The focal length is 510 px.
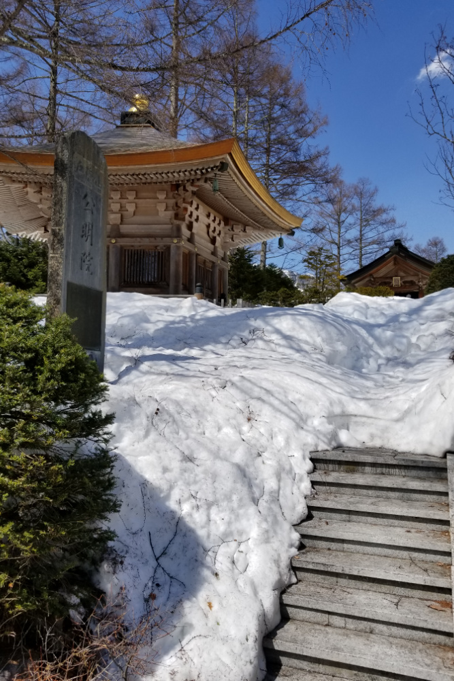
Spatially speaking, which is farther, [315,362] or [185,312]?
[185,312]

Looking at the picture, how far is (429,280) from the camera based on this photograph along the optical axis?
14.7 metres

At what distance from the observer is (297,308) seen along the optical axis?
961cm

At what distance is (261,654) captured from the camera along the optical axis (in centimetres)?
309

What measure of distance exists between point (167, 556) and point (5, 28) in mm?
5394

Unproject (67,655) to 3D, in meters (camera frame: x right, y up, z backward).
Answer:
(-0.87, -1.72, -2.76)

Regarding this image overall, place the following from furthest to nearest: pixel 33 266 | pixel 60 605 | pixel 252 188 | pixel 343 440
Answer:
1. pixel 33 266
2. pixel 252 188
3. pixel 343 440
4. pixel 60 605

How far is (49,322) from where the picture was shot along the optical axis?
3188 millimetres

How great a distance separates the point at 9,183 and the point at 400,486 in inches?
434

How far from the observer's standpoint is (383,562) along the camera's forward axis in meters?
3.54

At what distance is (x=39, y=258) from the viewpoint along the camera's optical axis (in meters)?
15.8

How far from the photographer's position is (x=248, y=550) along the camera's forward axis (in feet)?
11.6

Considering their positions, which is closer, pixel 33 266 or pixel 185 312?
pixel 185 312

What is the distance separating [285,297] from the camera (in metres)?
17.2

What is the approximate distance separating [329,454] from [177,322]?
16.0ft

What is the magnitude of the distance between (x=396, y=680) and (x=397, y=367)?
16.8 feet

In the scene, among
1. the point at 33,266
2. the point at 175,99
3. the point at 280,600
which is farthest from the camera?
the point at 33,266

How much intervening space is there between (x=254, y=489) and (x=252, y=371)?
2.00m

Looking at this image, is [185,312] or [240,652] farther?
[185,312]

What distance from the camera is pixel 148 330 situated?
8422 millimetres

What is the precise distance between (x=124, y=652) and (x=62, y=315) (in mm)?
1999

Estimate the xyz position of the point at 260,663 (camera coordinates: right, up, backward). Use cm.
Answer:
(20, -195, -305)

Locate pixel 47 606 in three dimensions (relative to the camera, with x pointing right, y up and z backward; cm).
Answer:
(-92, -137, -260)
